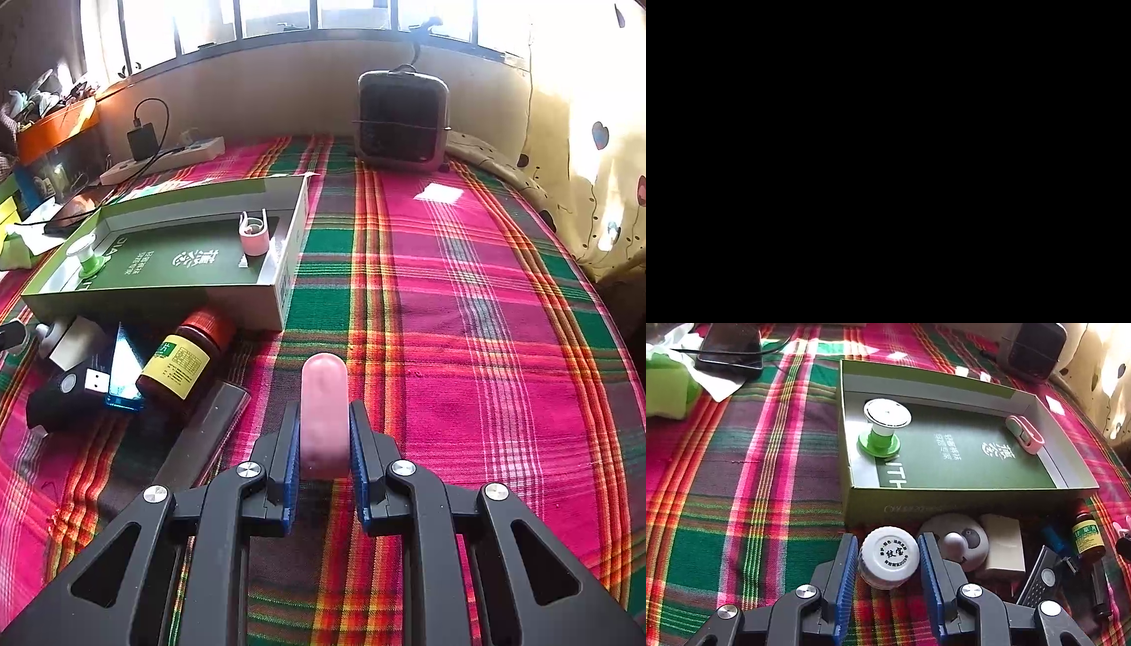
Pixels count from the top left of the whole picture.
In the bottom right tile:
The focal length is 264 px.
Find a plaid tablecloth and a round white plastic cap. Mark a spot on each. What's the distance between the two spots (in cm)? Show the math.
Plaid tablecloth: at (672, 524), depth ≈ 12.6 cm
Round white plastic cap: at (887, 557), depth ≈ 11.1 cm
Difference in the image plane ≈ 13.7 cm
Depth difference = 12.6 − 11.1 = 1.5 cm
Total distance = √(difference in the image plane² + depth difference²) = √(13.7² + 1.5²) = 13.8 cm
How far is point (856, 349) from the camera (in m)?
0.32
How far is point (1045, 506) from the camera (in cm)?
19.5
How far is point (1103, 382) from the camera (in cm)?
46.6
